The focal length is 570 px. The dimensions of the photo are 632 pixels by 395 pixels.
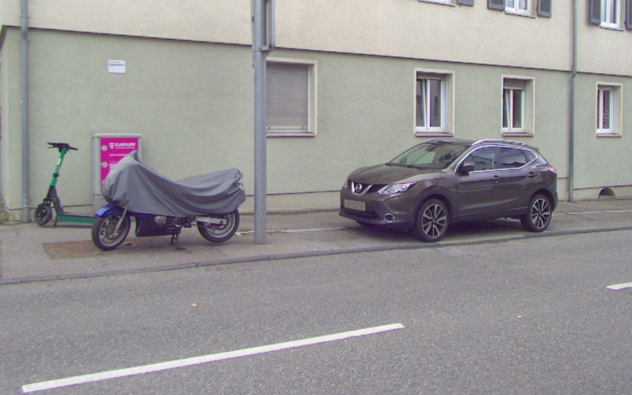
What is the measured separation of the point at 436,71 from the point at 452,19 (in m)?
1.23

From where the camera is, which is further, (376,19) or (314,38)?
(376,19)

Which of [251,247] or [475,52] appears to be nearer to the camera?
[251,247]

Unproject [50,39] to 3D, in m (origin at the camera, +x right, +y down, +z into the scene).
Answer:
(-4.33, -2.46, 8.87)

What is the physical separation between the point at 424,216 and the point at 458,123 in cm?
528

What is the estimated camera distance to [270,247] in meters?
8.12

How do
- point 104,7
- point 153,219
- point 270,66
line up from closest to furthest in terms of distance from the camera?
point 153,219 → point 104,7 → point 270,66

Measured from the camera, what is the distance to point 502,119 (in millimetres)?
15074

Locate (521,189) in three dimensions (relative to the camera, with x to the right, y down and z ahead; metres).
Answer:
(3.61, -0.15, 10.30)

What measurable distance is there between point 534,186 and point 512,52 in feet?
16.4

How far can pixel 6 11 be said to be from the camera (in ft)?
27.7

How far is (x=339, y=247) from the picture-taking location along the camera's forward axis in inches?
333

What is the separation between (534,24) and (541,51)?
28.8 inches

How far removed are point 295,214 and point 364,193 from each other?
2.23 m

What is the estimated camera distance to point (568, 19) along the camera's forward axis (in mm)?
15670

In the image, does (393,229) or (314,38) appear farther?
(314,38)

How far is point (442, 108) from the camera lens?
1376 centimetres

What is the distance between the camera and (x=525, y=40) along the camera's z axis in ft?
48.4

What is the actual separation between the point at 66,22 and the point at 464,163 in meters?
6.92

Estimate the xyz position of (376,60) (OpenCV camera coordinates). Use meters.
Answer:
(1.32, -2.89, 12.39)

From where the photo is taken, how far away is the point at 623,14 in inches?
666

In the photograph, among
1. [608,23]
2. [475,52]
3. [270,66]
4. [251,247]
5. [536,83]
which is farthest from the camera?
[608,23]

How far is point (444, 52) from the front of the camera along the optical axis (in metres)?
13.3
